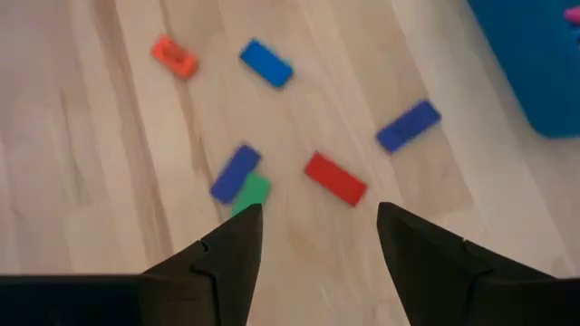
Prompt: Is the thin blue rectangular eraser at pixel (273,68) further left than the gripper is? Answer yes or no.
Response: Yes.

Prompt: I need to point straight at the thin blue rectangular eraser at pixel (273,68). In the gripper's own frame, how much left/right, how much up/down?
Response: Left 0.026 m, up 0.045 m.

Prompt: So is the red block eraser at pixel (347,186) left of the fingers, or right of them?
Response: Right.

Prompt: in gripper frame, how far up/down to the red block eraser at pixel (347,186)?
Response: Down 0.040 m.

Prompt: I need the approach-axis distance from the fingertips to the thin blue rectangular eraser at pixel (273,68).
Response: Approximately 0.159 m.

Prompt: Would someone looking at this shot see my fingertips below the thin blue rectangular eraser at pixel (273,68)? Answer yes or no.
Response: Yes.

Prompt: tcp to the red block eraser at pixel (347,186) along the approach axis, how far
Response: Approximately 0.109 m.

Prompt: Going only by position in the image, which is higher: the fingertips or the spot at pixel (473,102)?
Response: The spot at pixel (473,102).

